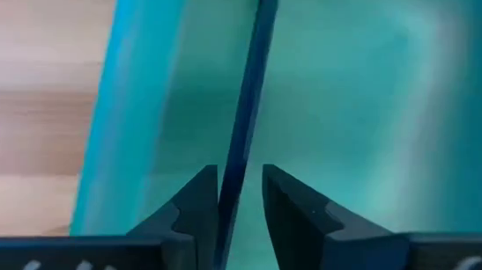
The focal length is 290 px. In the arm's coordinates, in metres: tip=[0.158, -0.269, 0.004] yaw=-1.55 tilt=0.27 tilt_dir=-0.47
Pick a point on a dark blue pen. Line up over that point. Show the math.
Dark blue pen: at (248, 100)
Going straight down, the gripper lands at: (244, 175)
Gap right in the picture ≈ 0.003 m
Gap up in the picture ≈ 0.028 m
Picture right, in the arm's axes = (cos(yaw), sin(yaw)) = (cos(-1.55), sin(-1.55)) = (0.021, -1.000)
Picture up, in the arm's axes = (-sin(yaw), cos(yaw)) = (1.000, 0.021)
Move = gap right × picture right + gap up × picture up = 0.003 × (0.021, -1.000) + 0.028 × (1.000, 0.021) = (0.028, -0.002) m
Goal = tip + move = (0.158, -0.269) + (0.028, -0.002) = (0.186, -0.271) m
Distance to move = √(0.028² + (-0.002)²) = 0.028 m
Already lined up (within 0.02 m)? 0.028 ≥ 0.02, so no
